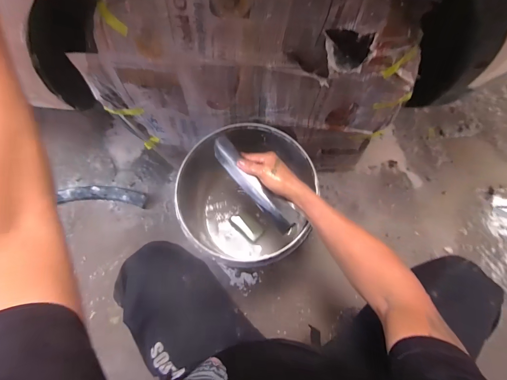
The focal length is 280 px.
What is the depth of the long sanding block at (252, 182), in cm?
57.7
